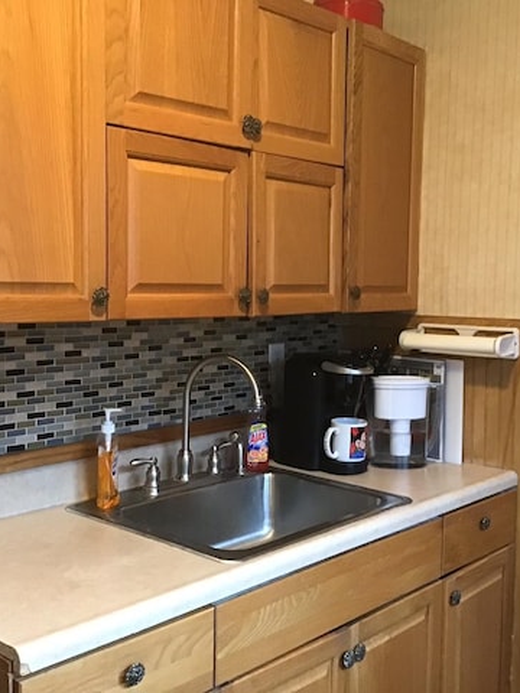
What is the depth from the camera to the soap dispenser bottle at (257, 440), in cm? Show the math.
Edges: (259, 398), (258, 472)
Physical size across the line of sight ≈ 19.1 cm
Size in the image = sqrt((259 - 258)^2 + (472 - 398)^2) = 74 px
Focal length ≈ 820 px
Depth = focal length * physical size / size in the image = 820 * 19.1 / 74 = 211.6 cm
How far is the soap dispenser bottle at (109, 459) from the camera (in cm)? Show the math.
Edges: (108, 407), (107, 512)
Physical size across the line of sight ≈ 23.0 cm
Size in the image = sqrt((108 - 107)^2 + (512 - 407)^2) = 105 px
Depth = focal length * physical size / size in the image = 820 * 23.0 / 105 = 179.6 cm
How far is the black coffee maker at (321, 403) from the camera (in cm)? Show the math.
Edges: (323, 352), (323, 471)
Physical size across the line of sight ≈ 32.0 cm
Size in the image = 471 - 352 = 119 px
Depth = focal length * physical size / size in the image = 820 * 32.0 / 119 = 220.5 cm
